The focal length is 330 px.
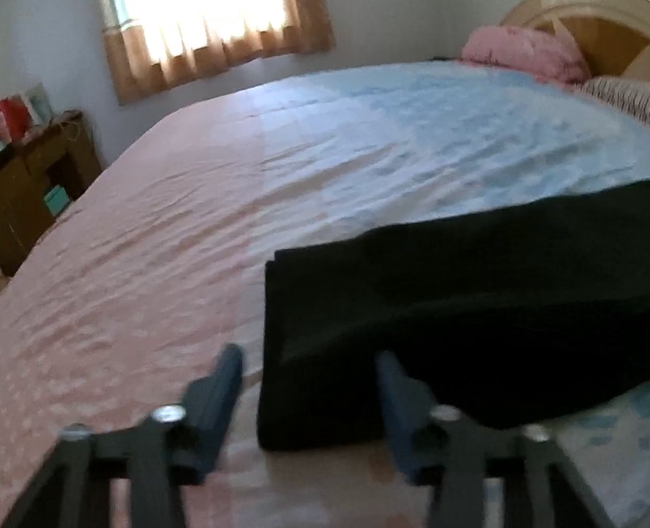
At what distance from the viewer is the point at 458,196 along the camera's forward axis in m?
0.295

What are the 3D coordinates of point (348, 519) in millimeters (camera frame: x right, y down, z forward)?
(10, 98, 96)

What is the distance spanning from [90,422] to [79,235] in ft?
0.984

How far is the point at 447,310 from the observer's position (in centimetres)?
11.8

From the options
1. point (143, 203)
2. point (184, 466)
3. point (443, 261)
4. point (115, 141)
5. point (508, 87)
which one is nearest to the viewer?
point (184, 466)

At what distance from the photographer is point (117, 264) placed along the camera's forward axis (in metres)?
0.259

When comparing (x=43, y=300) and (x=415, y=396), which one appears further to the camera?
(x=43, y=300)

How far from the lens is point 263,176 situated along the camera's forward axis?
15.21 inches

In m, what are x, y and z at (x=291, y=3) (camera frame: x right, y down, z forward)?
(-0.186, -1.674, 1.573)

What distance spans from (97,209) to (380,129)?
46.0cm

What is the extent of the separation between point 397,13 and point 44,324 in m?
2.427

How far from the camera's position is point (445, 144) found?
411mm

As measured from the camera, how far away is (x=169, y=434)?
66 millimetres

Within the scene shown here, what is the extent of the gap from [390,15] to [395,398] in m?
2.409

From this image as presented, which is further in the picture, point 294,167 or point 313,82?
point 313,82

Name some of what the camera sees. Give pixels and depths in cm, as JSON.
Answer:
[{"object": "bed", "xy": [220, 206], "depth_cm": 33.2}]

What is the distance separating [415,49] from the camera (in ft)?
6.075

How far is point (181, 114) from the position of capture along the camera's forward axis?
1044 mm
